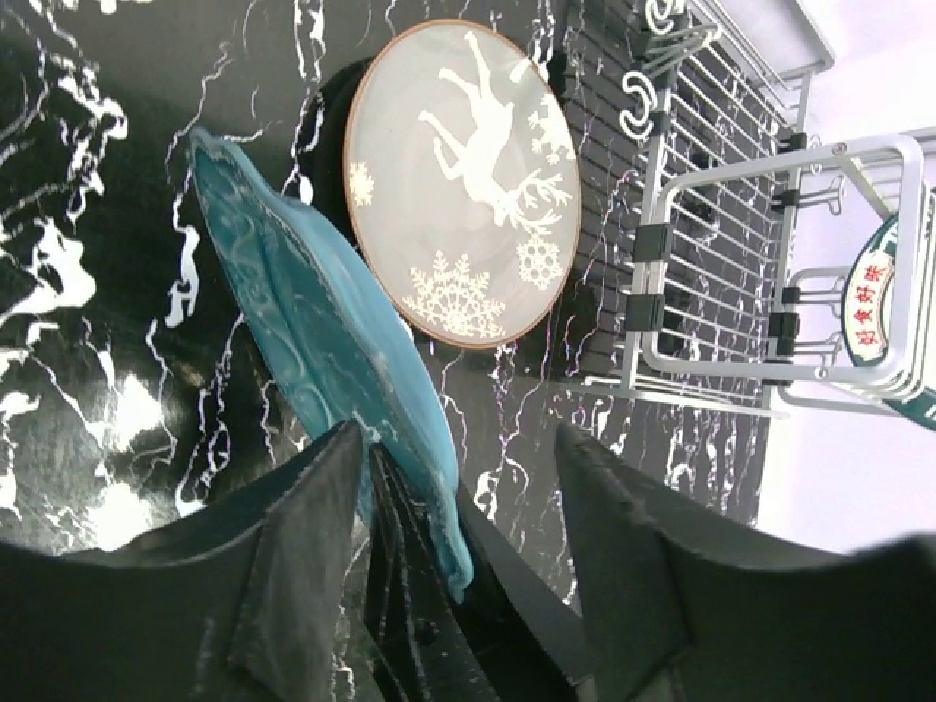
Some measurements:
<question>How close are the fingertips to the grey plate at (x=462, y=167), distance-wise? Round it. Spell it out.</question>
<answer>Eleven inches</answer>
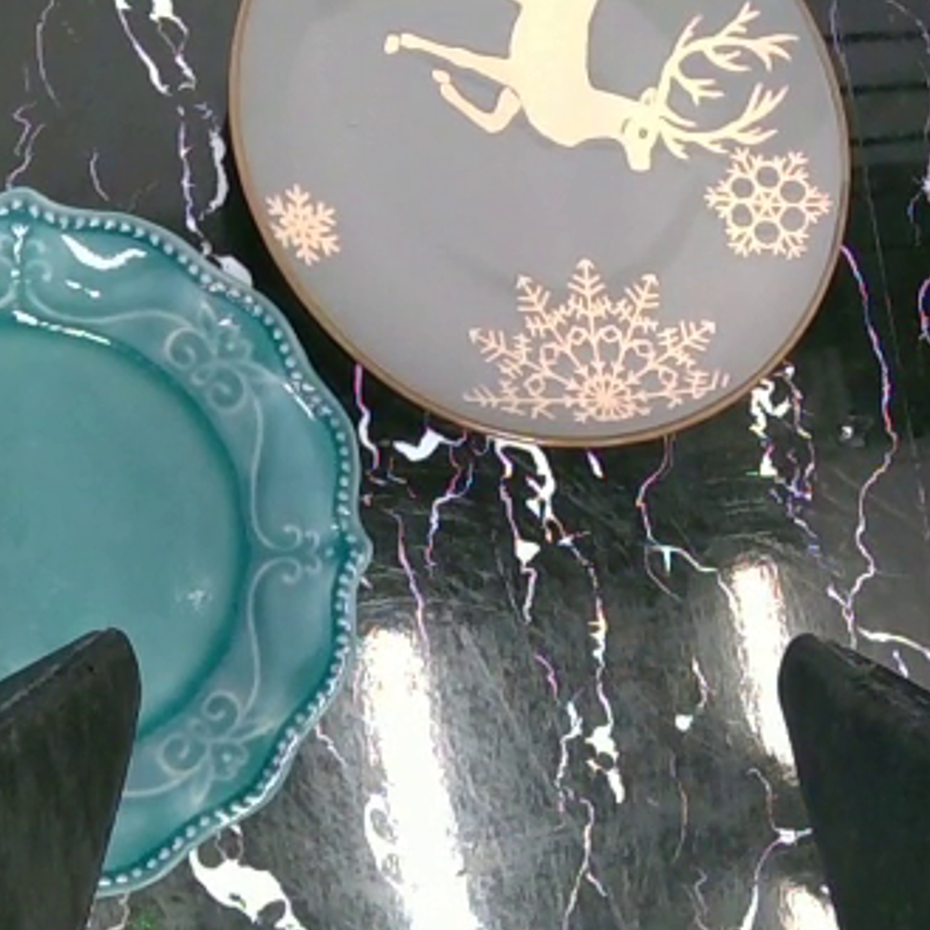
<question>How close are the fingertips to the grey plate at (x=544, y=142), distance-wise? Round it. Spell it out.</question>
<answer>Eleven inches</answer>
